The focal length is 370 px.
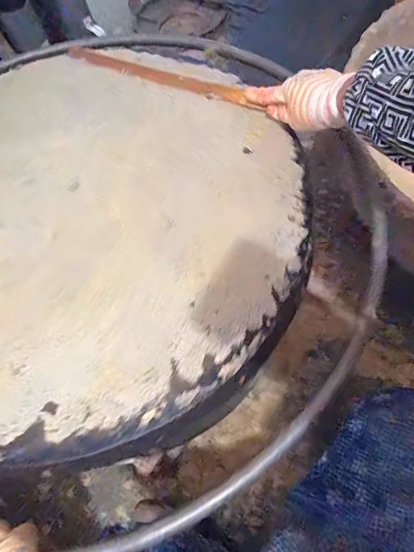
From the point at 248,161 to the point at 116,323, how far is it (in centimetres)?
27.8

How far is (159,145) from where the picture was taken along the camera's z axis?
54.2 centimetres

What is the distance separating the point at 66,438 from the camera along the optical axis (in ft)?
1.163

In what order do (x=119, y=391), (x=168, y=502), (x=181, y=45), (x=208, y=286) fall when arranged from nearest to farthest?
(x=119, y=391) < (x=208, y=286) < (x=181, y=45) < (x=168, y=502)

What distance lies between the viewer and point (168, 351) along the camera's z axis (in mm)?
388

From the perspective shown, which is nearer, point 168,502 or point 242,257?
point 242,257

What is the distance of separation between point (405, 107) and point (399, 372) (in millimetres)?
700

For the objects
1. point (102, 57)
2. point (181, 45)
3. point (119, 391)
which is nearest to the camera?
point (119, 391)

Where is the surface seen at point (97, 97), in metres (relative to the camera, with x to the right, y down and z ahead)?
(-0.174, -0.284, 0.593)

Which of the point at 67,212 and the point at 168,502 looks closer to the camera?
the point at 67,212

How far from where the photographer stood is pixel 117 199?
494mm

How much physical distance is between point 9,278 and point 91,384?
6.85 inches

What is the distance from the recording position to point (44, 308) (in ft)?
1.404

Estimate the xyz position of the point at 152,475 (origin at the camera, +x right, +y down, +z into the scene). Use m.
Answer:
(-0.120, 0.438, 0.817)

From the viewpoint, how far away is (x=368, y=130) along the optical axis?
39.7 cm

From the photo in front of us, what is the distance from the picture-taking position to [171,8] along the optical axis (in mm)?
1088

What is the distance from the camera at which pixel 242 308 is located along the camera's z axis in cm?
40.5

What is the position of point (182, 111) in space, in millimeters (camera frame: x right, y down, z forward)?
(-37, -251, 567)

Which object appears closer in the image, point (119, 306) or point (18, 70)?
point (119, 306)

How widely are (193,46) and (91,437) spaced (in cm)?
69.6

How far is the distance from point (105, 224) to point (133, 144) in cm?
14.7

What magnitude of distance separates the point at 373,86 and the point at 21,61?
24.59 inches

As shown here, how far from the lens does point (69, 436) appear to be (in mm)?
356
